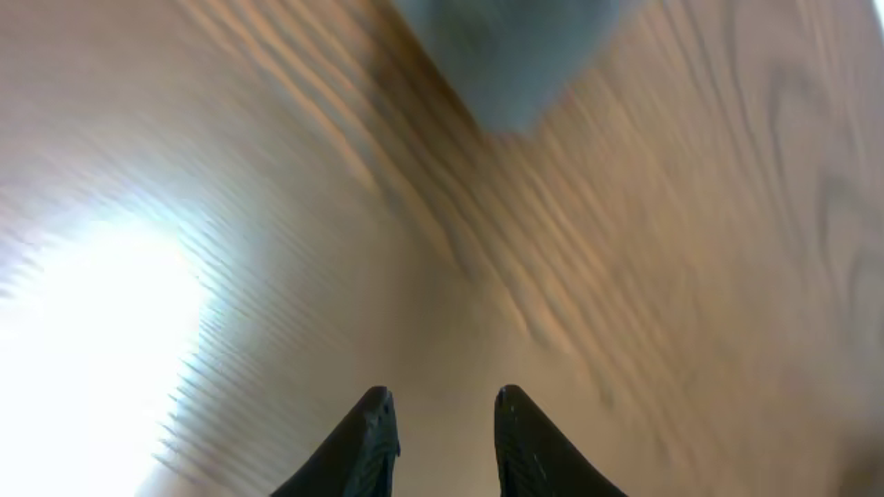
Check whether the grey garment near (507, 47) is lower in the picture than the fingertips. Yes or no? No.
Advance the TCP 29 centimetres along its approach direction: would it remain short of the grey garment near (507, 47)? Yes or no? no
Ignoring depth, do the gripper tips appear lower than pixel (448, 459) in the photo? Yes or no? No.
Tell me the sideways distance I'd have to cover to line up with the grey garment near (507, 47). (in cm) Just about 3.4 centimetres to the right.
